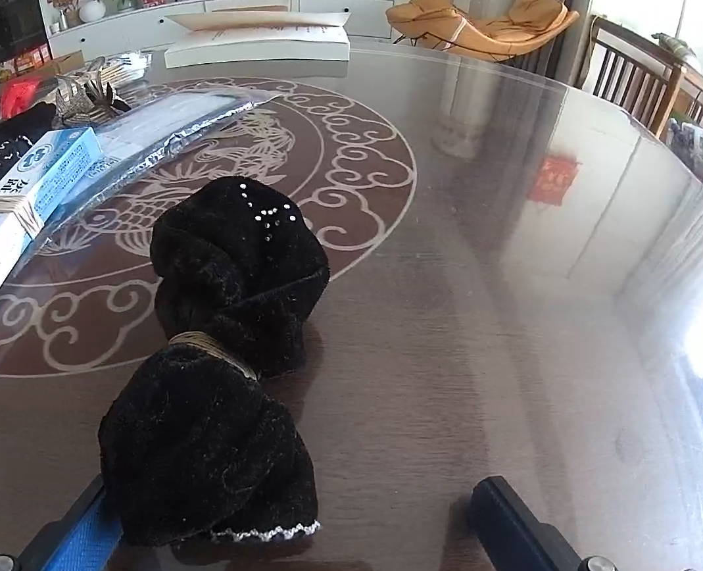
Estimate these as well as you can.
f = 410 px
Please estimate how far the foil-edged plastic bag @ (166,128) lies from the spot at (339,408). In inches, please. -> Around 8.4 inches, point to point.
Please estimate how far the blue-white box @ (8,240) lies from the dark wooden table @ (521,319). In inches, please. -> Around 9.3 inches, point to point.
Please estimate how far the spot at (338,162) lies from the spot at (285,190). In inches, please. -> Around 1.7 inches, point to point.
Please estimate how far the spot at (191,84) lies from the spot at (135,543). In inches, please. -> Around 15.0 inches, point to point.
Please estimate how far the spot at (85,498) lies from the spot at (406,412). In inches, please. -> Around 3.9 inches, point to point.
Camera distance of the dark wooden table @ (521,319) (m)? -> 0.162 metres or so.
